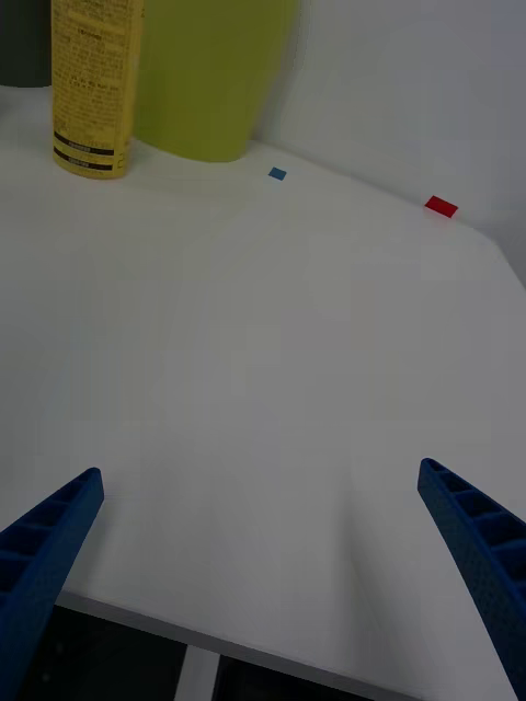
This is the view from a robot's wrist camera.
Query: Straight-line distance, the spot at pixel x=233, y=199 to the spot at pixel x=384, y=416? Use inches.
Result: Close to 10.9 inches.
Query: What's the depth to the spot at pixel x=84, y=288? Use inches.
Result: It's about 10.7 inches away.
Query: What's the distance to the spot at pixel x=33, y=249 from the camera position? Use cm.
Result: About 28.4 centimetres.
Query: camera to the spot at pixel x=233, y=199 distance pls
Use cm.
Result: 43.8 centimetres from the camera.
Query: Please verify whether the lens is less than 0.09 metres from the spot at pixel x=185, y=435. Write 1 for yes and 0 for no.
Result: 0
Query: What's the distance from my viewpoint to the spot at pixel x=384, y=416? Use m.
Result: 0.274 metres, roughly.
